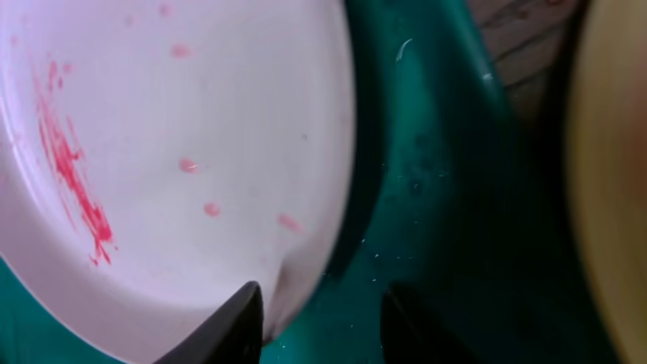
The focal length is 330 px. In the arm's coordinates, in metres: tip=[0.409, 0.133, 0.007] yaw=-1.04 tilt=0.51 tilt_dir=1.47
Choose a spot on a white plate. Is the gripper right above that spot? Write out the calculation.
White plate: pixel (173, 152)
Spot straight below the gripper: (331, 288)
Error right in the picture ≈ -0.056 m
Error up in the picture ≈ 0.042 m
Picture right, in the arm's axes = (cos(yaw), sin(yaw)) = (cos(-1.04), sin(-1.04)) = (0.506, -0.862)
Picture up, in the arm's axes = (-sin(yaw), cos(yaw)) = (0.862, 0.506)
Move = error right × picture right + error up × picture up = -0.056 × (0.506, -0.862) + 0.042 × (0.862, 0.506) = (0.008, 0.070) m
Target = tip + move = (0.409, 0.133) + (0.008, 0.070) = (0.417, 0.203) m
Length of the move = √(0.008² + 0.070²) = 0.070 m
Lined up (within 0.02 m)? 0.070 ≥ 0.02, so no
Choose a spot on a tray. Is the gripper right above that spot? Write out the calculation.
Tray: pixel (435, 182)
Spot straight below the gripper: (331, 288)
Error right in the picture ≈ 0.029 m
Error up in the picture ≈ 0.036 m
Picture right, in the arm's axes = (cos(yaw), sin(yaw)) = (cos(-1.04), sin(-1.04)) = (0.506, -0.862)
Picture up, in the arm's axes = (-sin(yaw), cos(yaw)) = (0.862, 0.506)
Move = error right × picture right + error up × picture up = 0.029 × (0.506, -0.862) + 0.036 × (0.862, 0.506) = (0.046, -0.007) m
Target = tip + move = (0.409, 0.133) + (0.046, -0.007) = (0.455, 0.126) m
Length of the move = √(0.046² + (-0.007)²) = 0.047 m
Lined up (within 0.02 m)? 0.047 ≥ 0.02, so no
